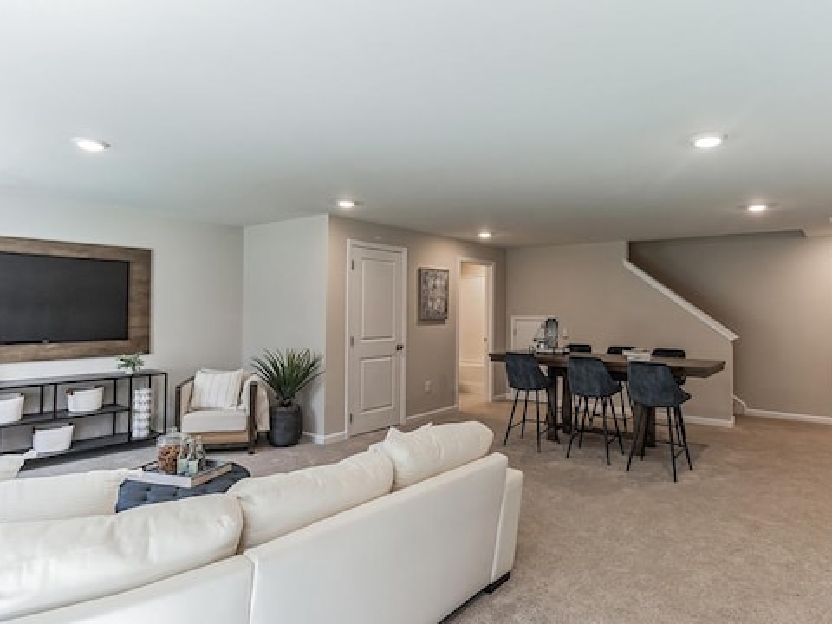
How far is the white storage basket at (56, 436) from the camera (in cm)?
436.7
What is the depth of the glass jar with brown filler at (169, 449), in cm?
292.4
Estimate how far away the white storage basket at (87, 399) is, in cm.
457.4
